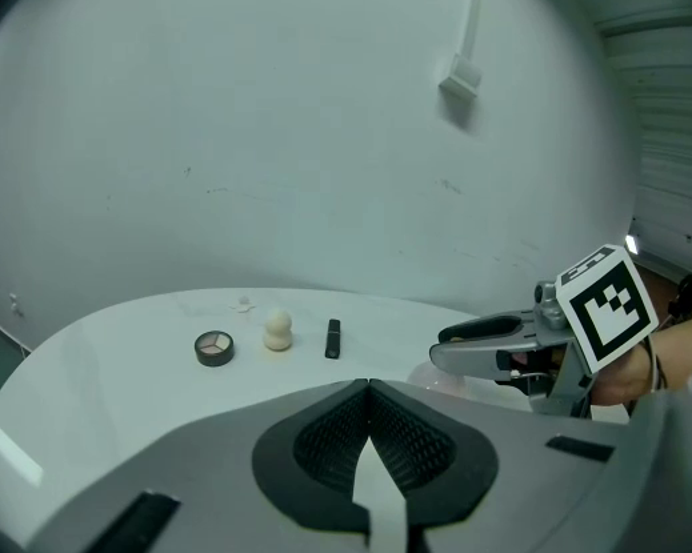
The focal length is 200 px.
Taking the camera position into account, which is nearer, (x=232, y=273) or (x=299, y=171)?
(x=299, y=171)

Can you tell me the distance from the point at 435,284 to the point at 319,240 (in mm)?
331

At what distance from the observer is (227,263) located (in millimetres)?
427

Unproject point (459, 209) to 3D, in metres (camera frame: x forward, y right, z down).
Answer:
(0.447, 0.283, -0.170)

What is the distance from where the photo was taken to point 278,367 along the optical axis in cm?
24.9

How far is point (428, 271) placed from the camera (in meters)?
0.501

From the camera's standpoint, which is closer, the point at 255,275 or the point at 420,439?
the point at 420,439

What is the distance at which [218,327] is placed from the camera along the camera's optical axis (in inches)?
11.13

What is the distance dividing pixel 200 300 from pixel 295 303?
0.580 feet

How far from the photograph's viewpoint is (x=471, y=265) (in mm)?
516

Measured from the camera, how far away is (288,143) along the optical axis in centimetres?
35.2

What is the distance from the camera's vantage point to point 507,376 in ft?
0.448

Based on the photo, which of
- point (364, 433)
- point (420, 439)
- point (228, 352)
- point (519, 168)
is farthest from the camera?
point (519, 168)

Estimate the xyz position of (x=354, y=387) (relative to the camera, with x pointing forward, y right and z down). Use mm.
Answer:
(96, 3, 57)

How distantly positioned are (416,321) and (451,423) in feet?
1.272

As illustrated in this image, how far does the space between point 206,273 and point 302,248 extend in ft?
0.781

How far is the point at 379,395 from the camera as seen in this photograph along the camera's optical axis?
0.295ft

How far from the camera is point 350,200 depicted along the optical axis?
1.348 ft

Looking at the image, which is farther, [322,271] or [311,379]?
[322,271]

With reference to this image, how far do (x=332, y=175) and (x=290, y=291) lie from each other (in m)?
0.260

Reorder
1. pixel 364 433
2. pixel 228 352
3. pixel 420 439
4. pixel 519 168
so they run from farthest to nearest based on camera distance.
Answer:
1. pixel 519 168
2. pixel 228 352
3. pixel 364 433
4. pixel 420 439

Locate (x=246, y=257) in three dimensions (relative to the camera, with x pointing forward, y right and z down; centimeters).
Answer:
(42.9, -22.3, -4.2)

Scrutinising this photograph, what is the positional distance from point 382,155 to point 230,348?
0.437 meters
